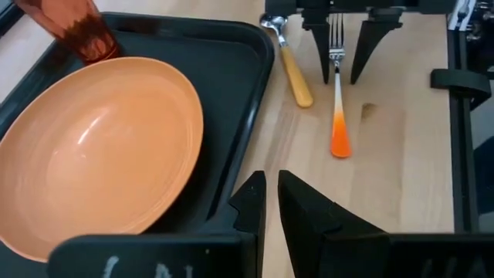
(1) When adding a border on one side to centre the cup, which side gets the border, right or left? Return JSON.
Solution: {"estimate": "left"}
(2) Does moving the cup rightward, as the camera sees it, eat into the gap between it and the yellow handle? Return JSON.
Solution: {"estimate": "yes"}
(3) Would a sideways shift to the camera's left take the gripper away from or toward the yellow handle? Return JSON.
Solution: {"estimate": "away from"}
